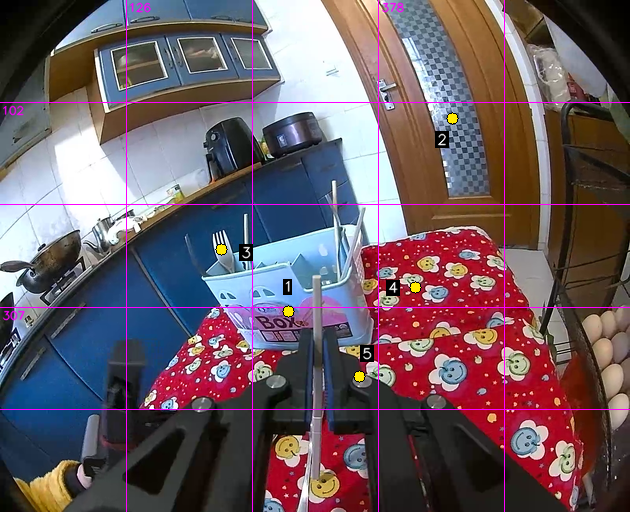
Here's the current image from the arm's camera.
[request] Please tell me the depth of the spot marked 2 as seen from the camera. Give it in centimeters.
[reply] 88.0 cm.
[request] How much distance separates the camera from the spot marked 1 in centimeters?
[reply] 26.6 cm.
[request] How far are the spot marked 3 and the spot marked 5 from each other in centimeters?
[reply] 29.9 cm.
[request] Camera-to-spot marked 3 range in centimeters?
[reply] 32.6 cm.
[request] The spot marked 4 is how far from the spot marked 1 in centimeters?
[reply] 20.0 cm.
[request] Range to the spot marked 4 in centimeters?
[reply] 34.3 cm.
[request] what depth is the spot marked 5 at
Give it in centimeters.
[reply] 7.7 cm.
